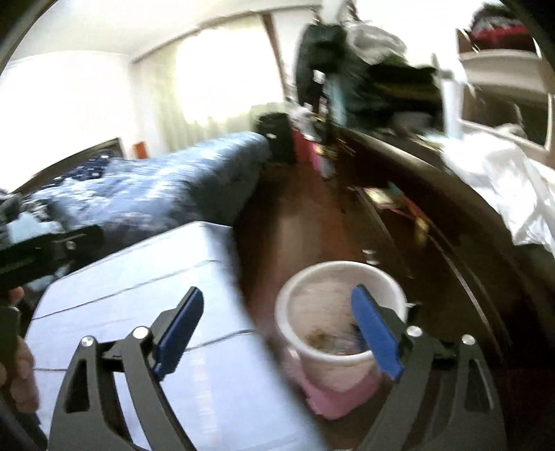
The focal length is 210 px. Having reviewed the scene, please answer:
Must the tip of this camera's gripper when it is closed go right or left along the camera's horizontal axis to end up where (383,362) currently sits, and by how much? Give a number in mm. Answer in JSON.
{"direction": "right", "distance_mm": 40}

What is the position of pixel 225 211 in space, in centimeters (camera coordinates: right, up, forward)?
(-26.9, 9.6, 106.5)

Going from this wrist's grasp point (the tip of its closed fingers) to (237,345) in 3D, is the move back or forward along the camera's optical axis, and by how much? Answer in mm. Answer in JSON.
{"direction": "forward", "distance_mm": 80}

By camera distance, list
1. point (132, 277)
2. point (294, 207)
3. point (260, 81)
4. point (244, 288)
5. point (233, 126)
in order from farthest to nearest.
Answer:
point (233, 126) > point (260, 81) > point (294, 207) > point (244, 288) > point (132, 277)

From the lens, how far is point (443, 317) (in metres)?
0.263

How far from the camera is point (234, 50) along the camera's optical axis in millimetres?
2173

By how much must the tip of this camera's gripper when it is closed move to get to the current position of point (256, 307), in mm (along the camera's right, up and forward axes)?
(-96, -299, 755)

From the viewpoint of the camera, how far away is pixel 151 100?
2550 millimetres

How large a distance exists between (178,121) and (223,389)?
354.8 centimetres

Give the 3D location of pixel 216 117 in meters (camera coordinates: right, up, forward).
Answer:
(-0.911, 1.670, 2.741)

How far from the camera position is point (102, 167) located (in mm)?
1695

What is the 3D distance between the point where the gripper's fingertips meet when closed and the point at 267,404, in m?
0.123

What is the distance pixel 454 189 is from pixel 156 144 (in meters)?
3.830

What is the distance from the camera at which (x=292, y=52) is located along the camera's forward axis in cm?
220.5

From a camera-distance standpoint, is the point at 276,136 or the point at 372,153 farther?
the point at 276,136

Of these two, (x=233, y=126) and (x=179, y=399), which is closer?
(x=179, y=399)

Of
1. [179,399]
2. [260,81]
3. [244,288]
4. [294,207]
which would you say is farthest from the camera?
[260,81]

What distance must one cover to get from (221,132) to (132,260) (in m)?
2.942

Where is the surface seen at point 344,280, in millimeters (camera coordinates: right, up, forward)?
(139, -105, 432)

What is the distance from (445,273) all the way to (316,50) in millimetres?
944

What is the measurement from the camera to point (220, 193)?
3.146 ft

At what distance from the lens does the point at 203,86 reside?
248.0 cm

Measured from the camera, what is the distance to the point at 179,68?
2297mm

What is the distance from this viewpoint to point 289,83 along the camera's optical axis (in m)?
2.451

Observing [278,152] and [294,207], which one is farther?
[278,152]

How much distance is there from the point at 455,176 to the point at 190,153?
1.452 meters

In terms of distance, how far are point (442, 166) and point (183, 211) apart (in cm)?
69.0
